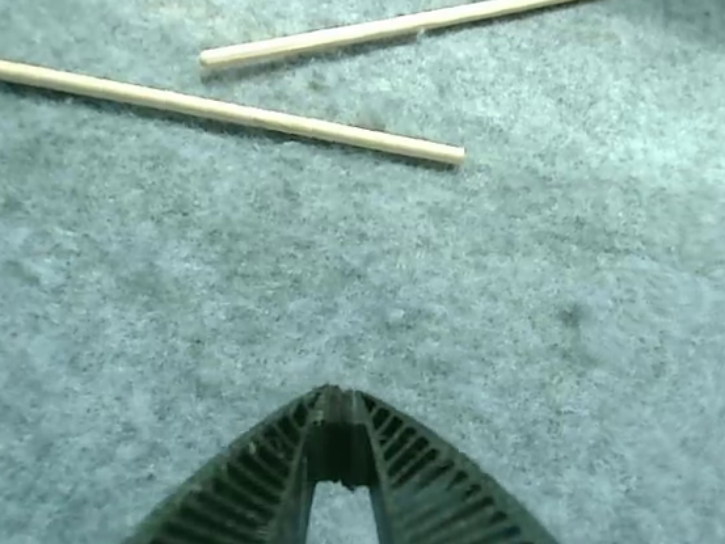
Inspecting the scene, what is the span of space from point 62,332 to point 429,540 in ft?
0.382

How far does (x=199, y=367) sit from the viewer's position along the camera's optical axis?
159 mm

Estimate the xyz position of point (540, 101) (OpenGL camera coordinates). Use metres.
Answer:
(0.064, 0.061, -0.212)

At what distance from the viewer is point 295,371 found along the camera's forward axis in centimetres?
16.2

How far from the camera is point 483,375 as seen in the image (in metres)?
0.169

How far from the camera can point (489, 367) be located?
17.0cm

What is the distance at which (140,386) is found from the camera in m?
0.155

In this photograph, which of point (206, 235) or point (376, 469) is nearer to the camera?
point (376, 469)

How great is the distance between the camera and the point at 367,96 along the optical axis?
0.658ft

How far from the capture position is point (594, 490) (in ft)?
0.528

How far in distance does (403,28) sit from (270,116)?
6.2cm

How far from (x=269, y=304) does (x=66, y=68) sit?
9.6 centimetres

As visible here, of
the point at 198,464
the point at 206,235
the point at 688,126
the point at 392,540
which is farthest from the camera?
the point at 688,126

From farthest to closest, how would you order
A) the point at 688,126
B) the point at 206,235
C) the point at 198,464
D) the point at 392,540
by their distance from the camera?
the point at 688,126, the point at 206,235, the point at 198,464, the point at 392,540

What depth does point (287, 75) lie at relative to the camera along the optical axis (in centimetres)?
19.8

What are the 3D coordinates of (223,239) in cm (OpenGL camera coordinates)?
(-4.0, 0.9, -17.3)

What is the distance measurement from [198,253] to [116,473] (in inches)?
2.40

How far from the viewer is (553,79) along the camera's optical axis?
0.711 feet

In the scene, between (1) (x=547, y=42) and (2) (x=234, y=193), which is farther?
(1) (x=547, y=42)

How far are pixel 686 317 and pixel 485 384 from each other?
74 mm

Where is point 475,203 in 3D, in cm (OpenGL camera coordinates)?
(3.7, 2.2, -19.1)

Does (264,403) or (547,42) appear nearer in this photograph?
(264,403)

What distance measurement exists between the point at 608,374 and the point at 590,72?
0.116 m
